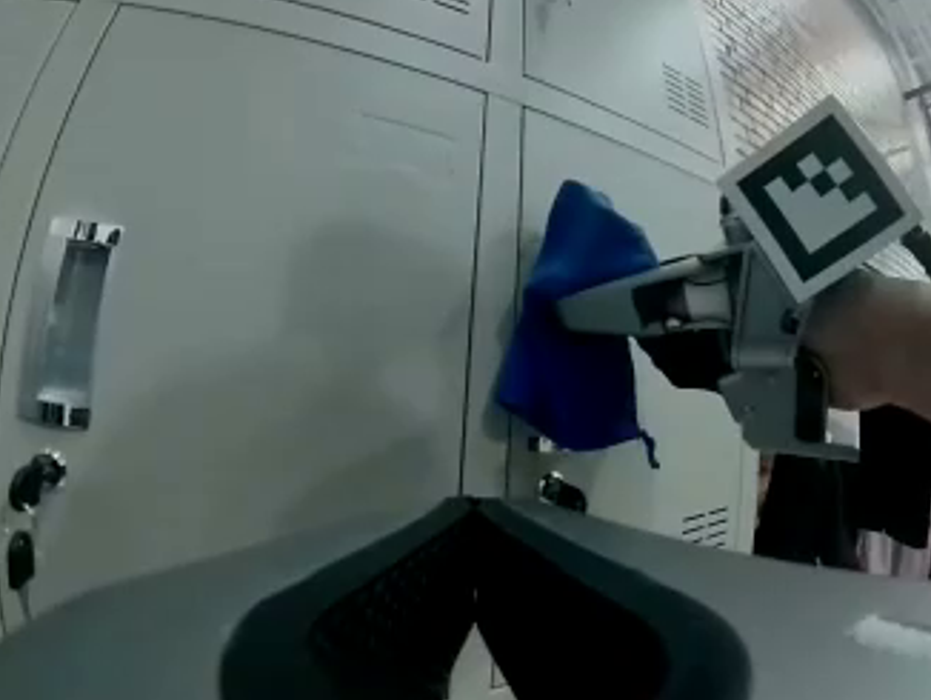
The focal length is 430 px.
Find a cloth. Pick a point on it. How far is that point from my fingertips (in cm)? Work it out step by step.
Where the fingertips would meet: at (507, 494), depth ≈ 11.0 cm
Cloth: at (569, 384), depth ≈ 25.2 cm
Ahead = object depth - fingertip depth = 25.2 - 11.0 = 14.2 cm
Right of the fingertips ≈ 4.7 cm
Down from the fingertips ≈ -0.1 cm
Distance = sqrt(ahead^2 + right^2 + down^2) = sqrt(14.2^2 + 4.7^2 + (-0.1)^2) = 15.0 cm
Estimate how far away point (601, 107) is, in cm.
35.6
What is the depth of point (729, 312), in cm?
18.8
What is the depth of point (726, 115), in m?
0.459
